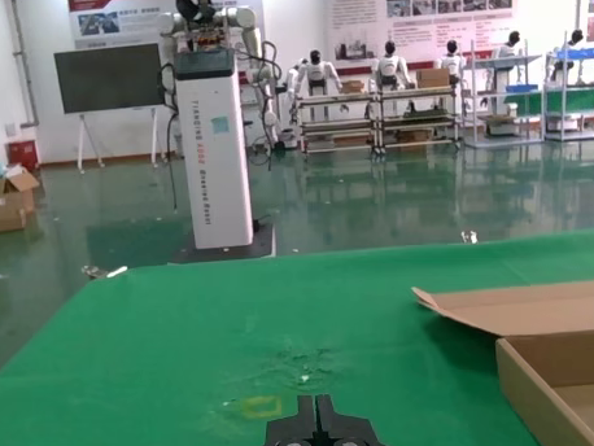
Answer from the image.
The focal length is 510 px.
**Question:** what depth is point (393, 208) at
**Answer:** 3.9 m

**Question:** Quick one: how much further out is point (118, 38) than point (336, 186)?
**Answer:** 1.9 m

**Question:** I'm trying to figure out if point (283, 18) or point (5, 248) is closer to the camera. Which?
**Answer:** point (5, 248)

